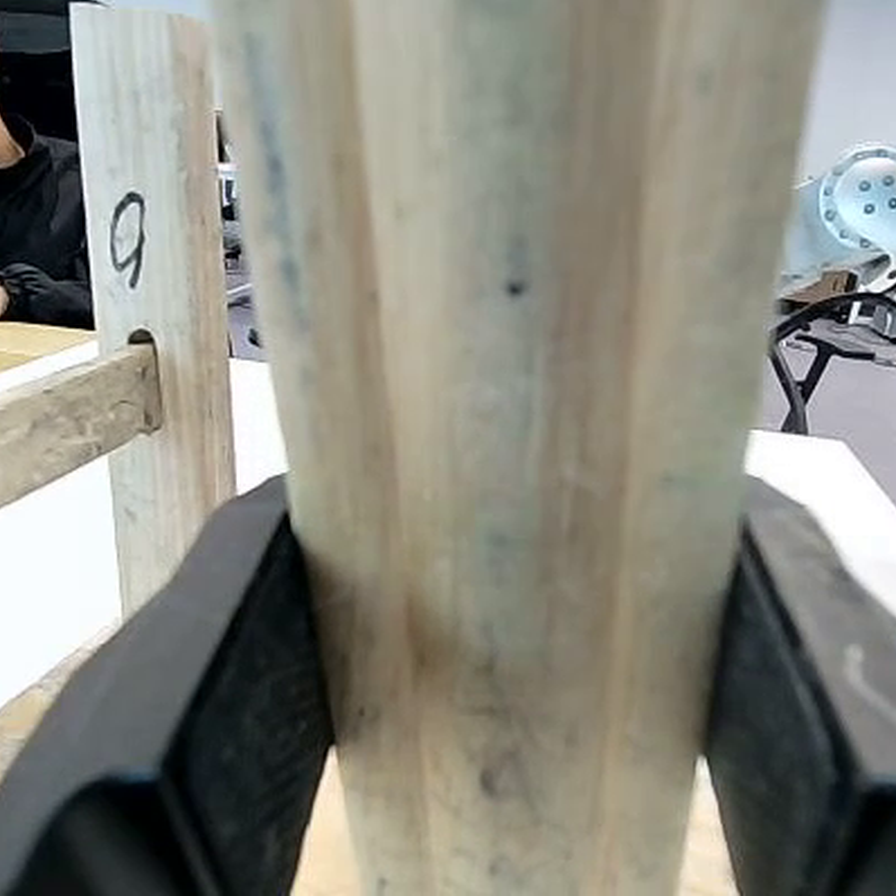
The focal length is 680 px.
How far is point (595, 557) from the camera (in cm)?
6.6
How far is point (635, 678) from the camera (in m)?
0.072
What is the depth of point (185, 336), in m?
0.189
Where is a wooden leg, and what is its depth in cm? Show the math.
Location: (156, 271)
Endpoints: (98, 310), (224, 301)
Size in pixels = sqrt((224 - 98)^2 + (310 - 301)^2) = 126 px
Physical size ≈ 3.6 cm
Depth = focal length * physical size / size in pixels = 680 * 3.6 / 126 = 19.4 cm
